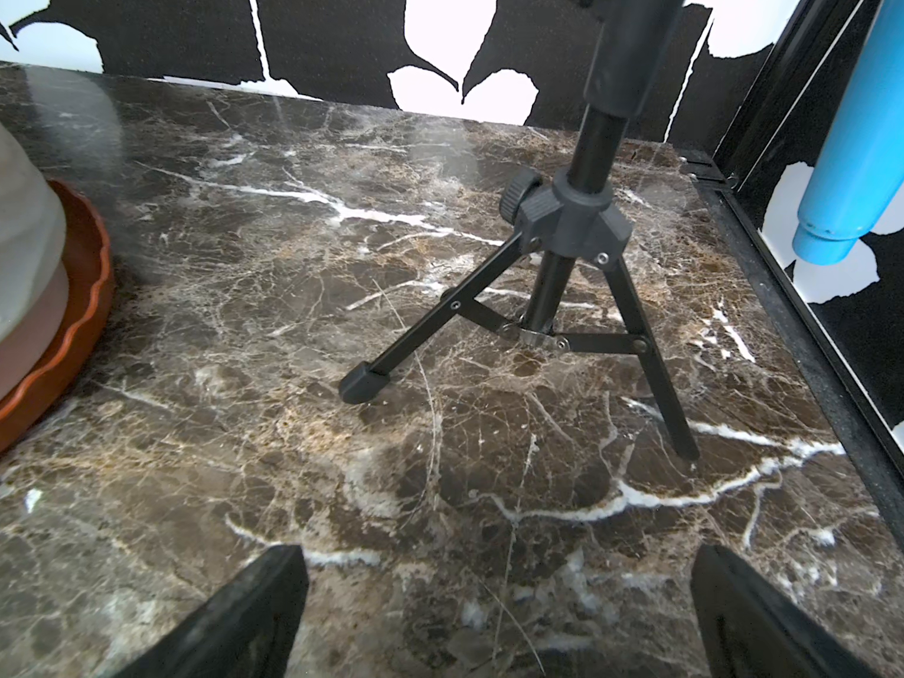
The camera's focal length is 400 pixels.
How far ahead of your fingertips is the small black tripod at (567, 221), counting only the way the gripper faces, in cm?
8.5

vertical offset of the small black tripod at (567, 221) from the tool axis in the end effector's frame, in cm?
5.7 up

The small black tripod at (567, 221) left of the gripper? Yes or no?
no

